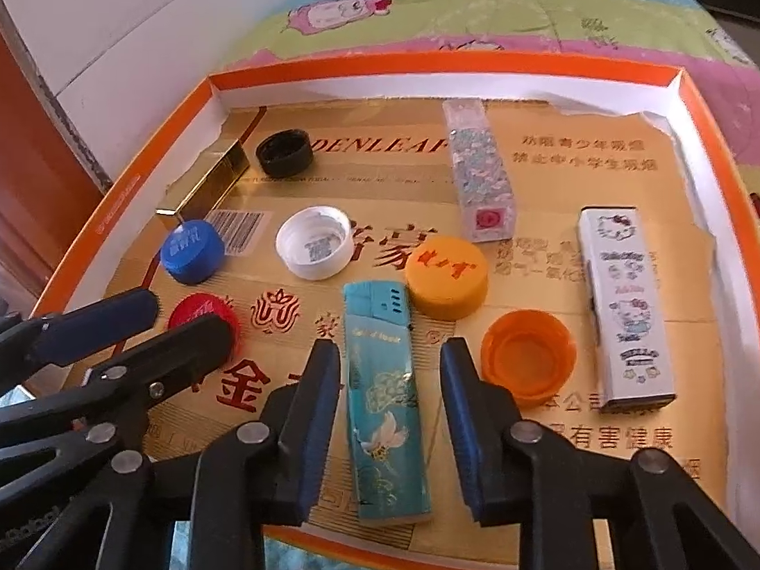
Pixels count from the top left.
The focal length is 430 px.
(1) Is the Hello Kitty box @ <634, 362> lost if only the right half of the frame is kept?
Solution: no
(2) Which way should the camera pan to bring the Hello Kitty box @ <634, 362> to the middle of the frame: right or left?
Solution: right
